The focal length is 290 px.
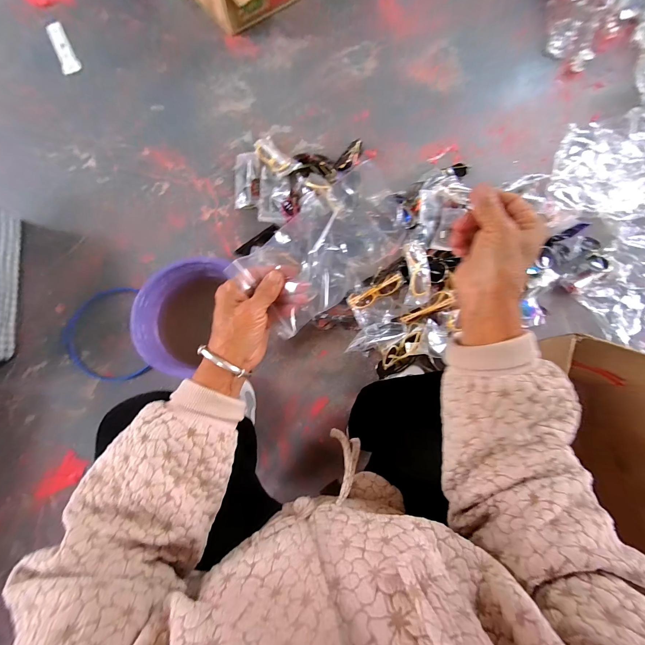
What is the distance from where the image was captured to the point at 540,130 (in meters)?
0.944

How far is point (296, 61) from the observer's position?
1008mm

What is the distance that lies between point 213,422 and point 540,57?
1616mm

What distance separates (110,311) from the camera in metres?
0.775

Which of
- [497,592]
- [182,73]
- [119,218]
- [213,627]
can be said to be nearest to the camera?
[213,627]

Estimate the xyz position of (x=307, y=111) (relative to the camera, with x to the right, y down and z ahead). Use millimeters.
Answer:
(-47, -708, 961)

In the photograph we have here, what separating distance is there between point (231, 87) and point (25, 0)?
930 millimetres

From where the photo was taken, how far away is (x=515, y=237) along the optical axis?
9.34 inches

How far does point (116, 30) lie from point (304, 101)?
0.716 m

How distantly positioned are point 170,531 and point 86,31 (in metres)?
1.636

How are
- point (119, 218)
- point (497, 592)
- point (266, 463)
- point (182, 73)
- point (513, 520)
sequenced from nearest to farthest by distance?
point (497, 592) < point (513, 520) < point (266, 463) < point (119, 218) < point (182, 73)

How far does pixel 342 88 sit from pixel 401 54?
263 millimetres

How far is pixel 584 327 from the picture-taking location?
0.763 meters

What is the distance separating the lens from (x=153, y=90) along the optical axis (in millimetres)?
980

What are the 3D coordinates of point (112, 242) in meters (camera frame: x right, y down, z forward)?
(-0.612, -0.233, 0.844)

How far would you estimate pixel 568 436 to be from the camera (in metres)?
0.240

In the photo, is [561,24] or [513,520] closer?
[513,520]

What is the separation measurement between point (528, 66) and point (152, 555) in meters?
1.695

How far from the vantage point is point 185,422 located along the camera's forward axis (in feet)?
0.818

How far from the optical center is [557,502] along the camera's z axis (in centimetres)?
22.2

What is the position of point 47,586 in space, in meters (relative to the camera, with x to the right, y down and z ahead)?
(-0.186, 0.178, 0.196)

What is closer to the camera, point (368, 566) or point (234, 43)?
point (368, 566)

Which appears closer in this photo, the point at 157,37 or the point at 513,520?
the point at 513,520
